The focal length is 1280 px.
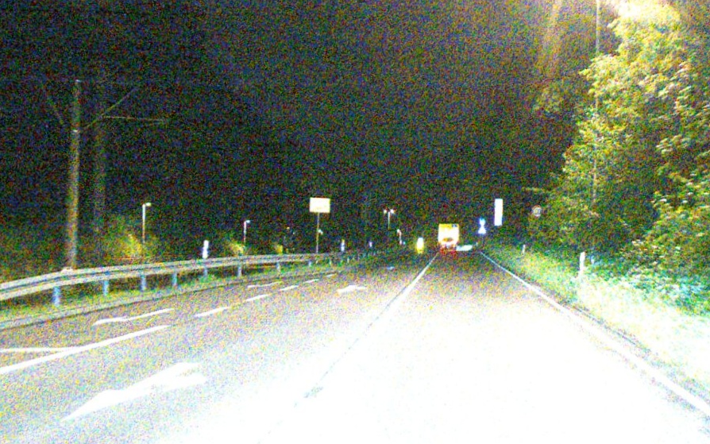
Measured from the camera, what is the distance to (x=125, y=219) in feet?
265

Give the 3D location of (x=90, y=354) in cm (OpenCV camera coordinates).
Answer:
(-337, 162, 1679)

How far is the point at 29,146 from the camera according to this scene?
246 feet

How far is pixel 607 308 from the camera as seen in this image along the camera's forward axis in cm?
2327

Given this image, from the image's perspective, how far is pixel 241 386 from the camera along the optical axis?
518 inches

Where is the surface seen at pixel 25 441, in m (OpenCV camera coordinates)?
(-2.37, 1.51, 9.51)

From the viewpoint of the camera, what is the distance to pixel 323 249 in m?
57.0

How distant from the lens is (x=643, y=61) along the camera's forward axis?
28.4 m

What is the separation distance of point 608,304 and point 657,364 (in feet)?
27.2

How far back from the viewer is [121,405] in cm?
1145

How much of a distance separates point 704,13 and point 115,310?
13.3 metres

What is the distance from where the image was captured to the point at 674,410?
1117cm

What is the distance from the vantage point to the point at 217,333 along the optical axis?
65.8ft

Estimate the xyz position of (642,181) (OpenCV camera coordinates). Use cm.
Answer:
(720, -97, 3166)

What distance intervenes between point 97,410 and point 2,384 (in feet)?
8.25
